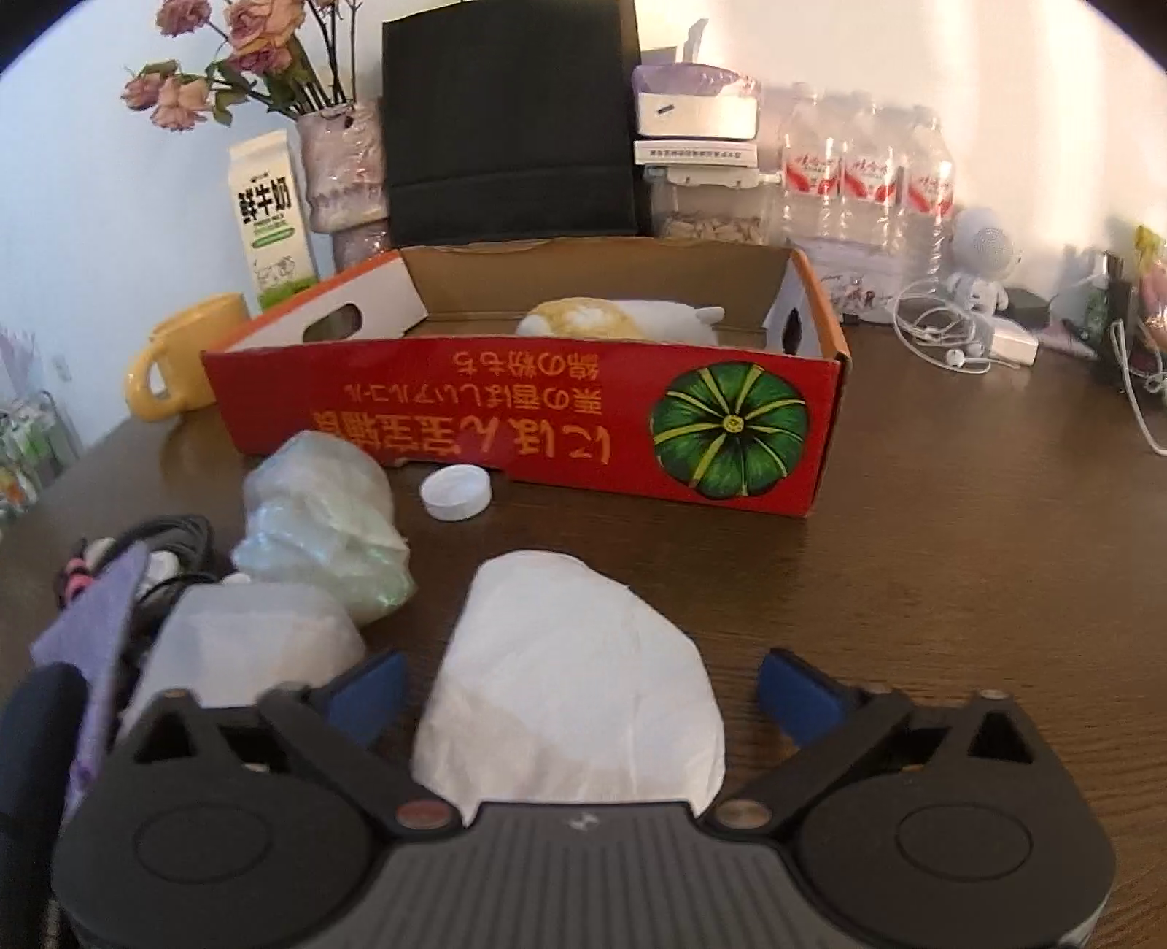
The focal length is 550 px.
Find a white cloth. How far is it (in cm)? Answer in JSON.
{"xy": [569, 693], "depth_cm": 11.9}
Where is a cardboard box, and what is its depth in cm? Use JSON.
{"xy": [431, 377], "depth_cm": 21.3}
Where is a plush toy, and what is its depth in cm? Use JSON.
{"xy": [581, 317], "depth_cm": 24.5}
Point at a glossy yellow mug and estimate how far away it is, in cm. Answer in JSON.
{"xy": [176, 347], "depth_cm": 32.9}
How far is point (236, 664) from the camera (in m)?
0.10
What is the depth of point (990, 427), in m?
0.27
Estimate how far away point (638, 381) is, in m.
0.19
